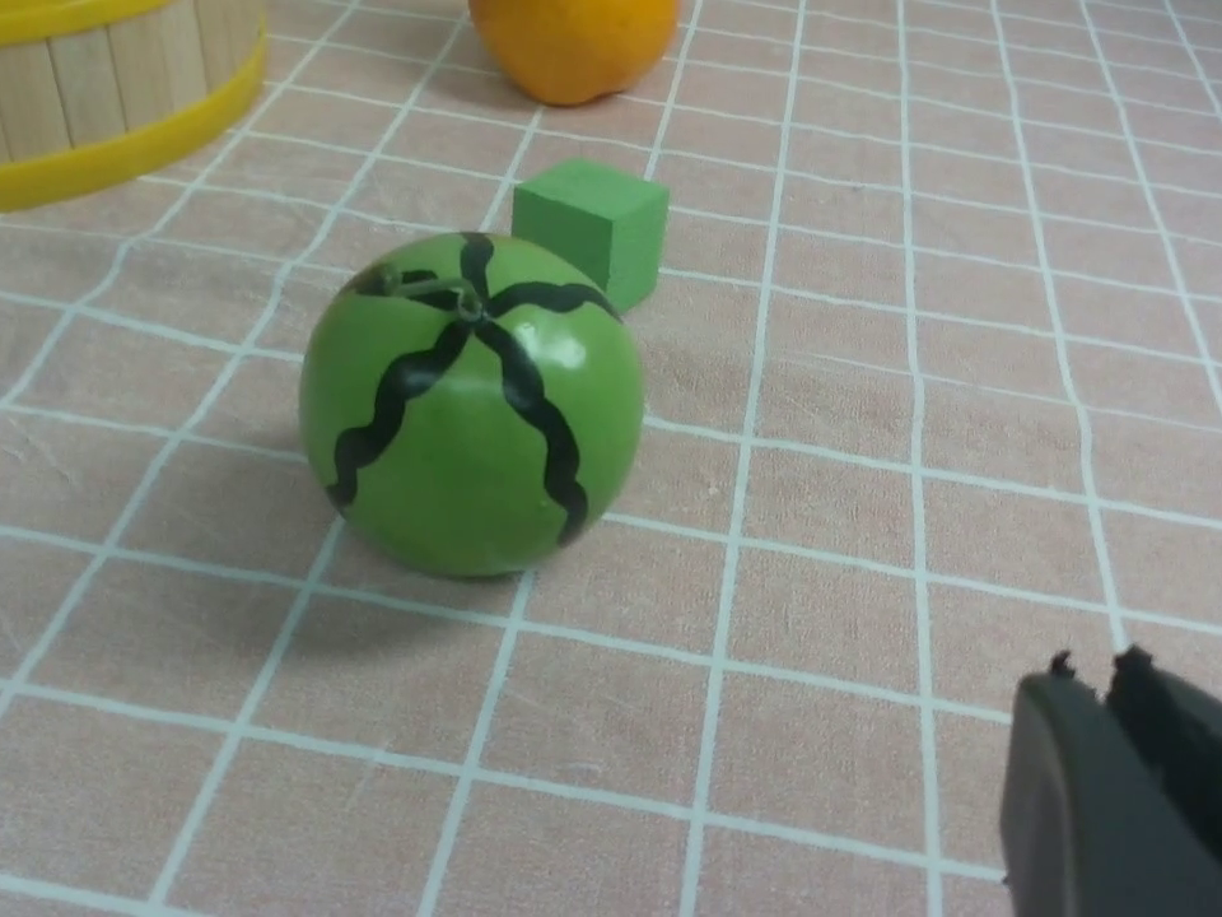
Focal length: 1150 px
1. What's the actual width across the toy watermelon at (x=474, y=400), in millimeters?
72 millimeters
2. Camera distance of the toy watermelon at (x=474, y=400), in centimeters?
22.5 centimeters
